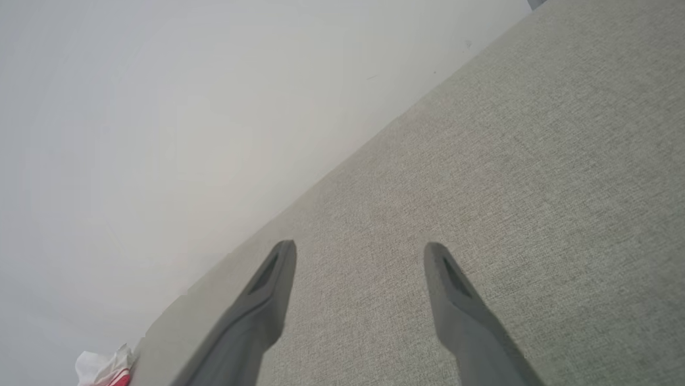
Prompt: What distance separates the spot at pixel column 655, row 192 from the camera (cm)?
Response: ~14.3 centimeters

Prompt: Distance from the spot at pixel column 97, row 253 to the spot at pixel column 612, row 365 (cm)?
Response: ~90.9 centimeters

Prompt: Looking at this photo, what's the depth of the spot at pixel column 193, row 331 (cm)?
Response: ~43.1 centimeters

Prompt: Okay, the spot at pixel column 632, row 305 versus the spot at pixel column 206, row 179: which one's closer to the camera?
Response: The spot at pixel column 632, row 305

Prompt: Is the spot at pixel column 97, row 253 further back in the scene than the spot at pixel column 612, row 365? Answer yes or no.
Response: Yes

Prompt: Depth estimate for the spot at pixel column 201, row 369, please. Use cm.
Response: ~6.7 centimeters

